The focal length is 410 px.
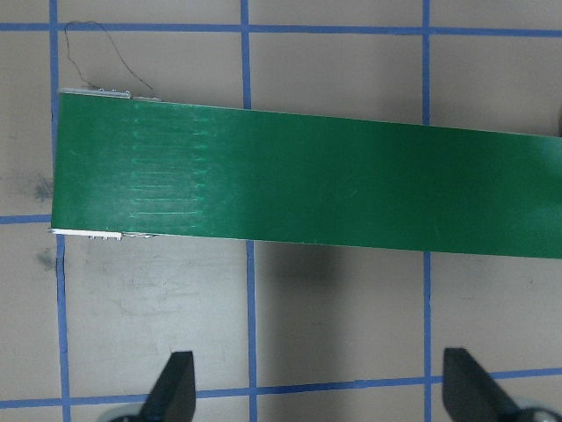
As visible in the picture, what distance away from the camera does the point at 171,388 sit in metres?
0.120

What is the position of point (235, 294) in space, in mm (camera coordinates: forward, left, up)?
(539, 65, -112)

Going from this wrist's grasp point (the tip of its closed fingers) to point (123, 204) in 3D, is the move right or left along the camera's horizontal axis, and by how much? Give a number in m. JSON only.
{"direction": "left", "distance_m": 0.193}

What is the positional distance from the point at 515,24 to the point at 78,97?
57.7cm

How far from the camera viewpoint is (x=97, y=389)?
0.527 metres

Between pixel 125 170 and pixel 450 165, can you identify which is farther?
pixel 450 165

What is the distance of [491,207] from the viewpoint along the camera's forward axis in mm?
492

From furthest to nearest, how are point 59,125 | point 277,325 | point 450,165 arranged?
1. point 277,325
2. point 450,165
3. point 59,125

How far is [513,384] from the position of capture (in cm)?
57.4

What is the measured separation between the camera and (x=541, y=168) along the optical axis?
1.633 ft

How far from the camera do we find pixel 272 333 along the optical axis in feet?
1.784

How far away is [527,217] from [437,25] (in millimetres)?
282

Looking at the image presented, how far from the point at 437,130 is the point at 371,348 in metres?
0.300

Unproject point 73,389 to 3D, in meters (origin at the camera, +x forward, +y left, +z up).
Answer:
(0.524, 0.274, -0.233)

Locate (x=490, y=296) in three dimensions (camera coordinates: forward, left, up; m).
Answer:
(0.568, -0.288, -0.121)

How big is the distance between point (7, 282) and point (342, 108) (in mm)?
487

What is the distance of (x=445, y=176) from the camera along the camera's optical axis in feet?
1.600

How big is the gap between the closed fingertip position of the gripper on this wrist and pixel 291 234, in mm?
311

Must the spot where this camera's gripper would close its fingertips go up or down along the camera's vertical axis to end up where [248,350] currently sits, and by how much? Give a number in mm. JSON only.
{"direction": "down", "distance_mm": 128}

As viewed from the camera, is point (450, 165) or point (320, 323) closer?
point (450, 165)

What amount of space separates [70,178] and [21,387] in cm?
29.0

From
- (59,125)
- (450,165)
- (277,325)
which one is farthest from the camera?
(277,325)

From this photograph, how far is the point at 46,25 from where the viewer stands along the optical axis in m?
0.512

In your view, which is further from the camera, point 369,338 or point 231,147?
point 369,338

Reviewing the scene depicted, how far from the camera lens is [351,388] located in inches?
21.83

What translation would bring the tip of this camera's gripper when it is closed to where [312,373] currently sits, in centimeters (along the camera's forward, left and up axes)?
(38.9, -2.5, -16.2)

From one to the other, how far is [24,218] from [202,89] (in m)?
0.280
